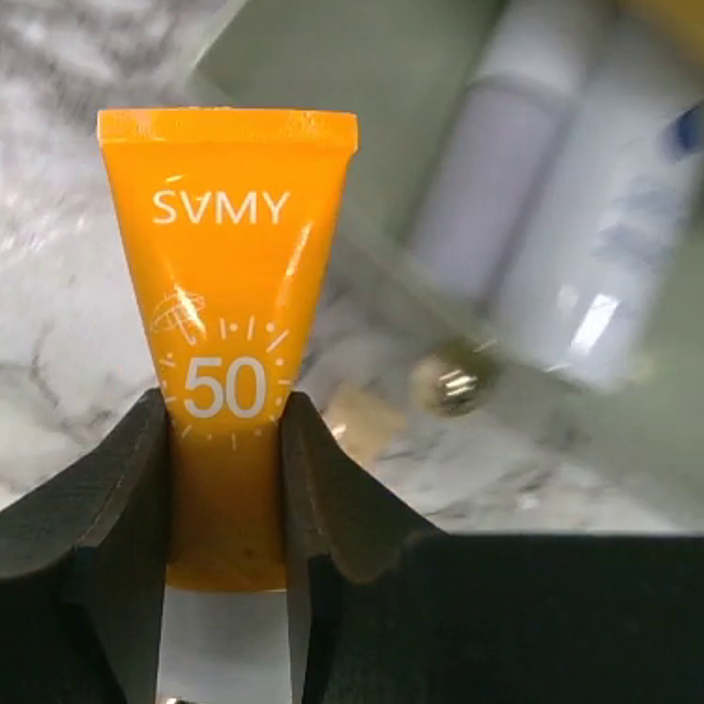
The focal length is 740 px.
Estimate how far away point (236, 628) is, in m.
0.133
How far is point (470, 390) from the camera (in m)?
0.203
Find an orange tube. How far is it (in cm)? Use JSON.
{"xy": [225, 193], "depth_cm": 12.2}
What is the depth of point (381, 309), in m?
0.262
